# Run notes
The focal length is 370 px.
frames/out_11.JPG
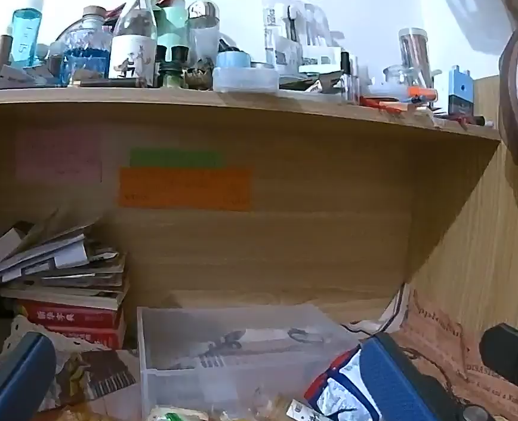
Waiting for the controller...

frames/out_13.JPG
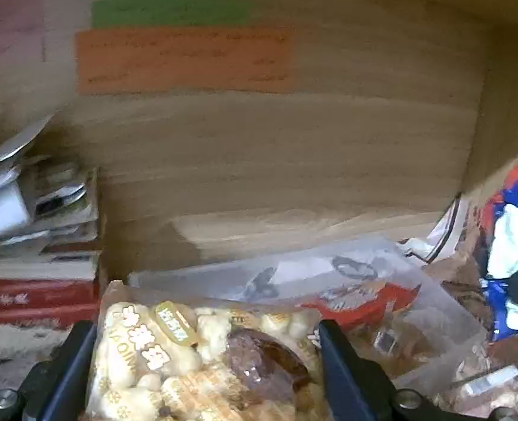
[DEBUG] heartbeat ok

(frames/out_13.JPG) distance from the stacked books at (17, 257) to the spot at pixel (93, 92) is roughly 16 cm
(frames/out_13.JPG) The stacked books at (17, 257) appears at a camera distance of 24 cm.
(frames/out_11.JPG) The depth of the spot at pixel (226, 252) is 59 cm.
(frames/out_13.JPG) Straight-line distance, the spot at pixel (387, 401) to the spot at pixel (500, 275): 14 cm.
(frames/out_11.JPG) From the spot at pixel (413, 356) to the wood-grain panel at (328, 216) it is 27 cm.
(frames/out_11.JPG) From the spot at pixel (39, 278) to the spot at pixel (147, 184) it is 22 cm.
